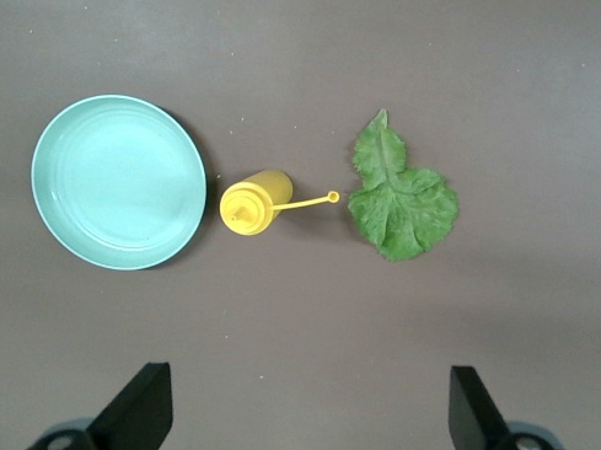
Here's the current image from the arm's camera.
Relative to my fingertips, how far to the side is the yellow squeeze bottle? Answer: left 0.065 m
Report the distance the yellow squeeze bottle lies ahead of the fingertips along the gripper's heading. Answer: 0.245 m
